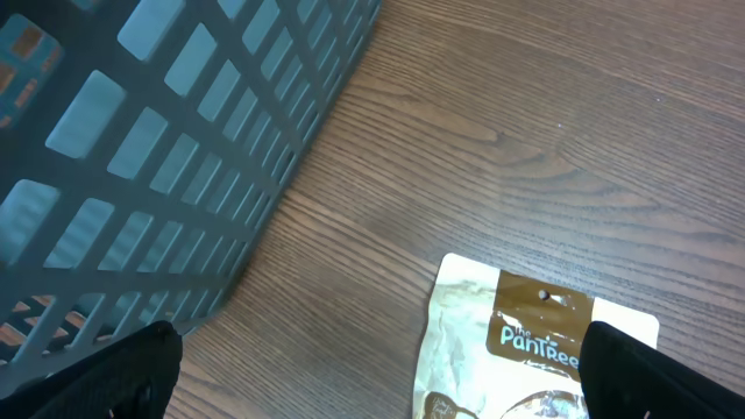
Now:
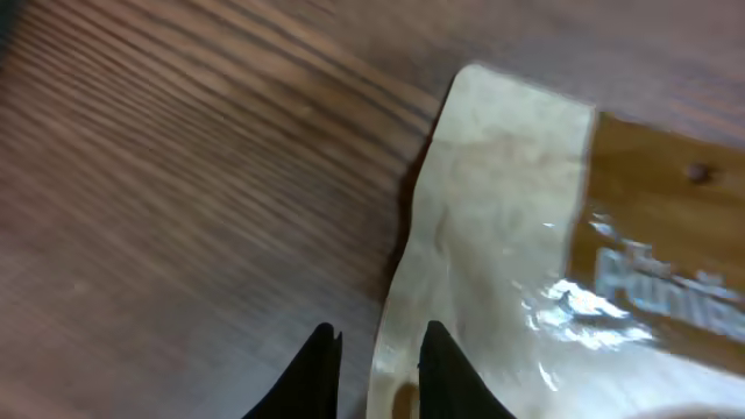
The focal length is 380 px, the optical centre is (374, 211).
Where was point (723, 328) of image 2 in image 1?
[552, 357]
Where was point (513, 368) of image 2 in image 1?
[473, 377]
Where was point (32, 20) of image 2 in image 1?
[269, 235]
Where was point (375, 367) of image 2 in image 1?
[416, 386]
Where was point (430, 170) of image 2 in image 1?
[435, 296]
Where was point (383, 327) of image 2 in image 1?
[418, 367]
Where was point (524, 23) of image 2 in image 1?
[469, 236]
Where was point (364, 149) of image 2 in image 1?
[407, 287]
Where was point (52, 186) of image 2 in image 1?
[269, 304]
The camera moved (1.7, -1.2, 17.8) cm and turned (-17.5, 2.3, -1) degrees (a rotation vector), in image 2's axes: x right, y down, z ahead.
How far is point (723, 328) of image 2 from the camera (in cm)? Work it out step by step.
Match in image 1: (552, 357)
Lens distortion: small
Without the rotation = (552, 357) rotated by (17.5, -2.3, 1) degrees = (521, 236)
Parallax in x = 521 − 723 = -202 px
Pixels from centre = 521 − 374 = 147 px
Depth = (focal length × move right − pixels from centre × move ahead) / parallax = (380 × 1.7 − 147 × 17.8) / (-202) = (646 − 2616.6) / (-202) = -1970.6 / (-202) = 9.8 cm
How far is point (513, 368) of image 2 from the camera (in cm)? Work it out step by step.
Match in image 1: (473, 377)
Lens distortion: small
Without the rotation = (473, 377) rotated by (17.5, -2.3, 1) degrees = (448, 252)
Parallax in y = 252 − 368 = -116 px
Pixels from centre = 252 − 211 = 41 px
Depth = (focal length × move down − pixels from centre × move ahead) / parallax = (380 × (-1.2) − 41 × 17.8) / (-116) = (-456 − 729.8) / (-116) = -1185.8 / (-116) = 10.2 cm
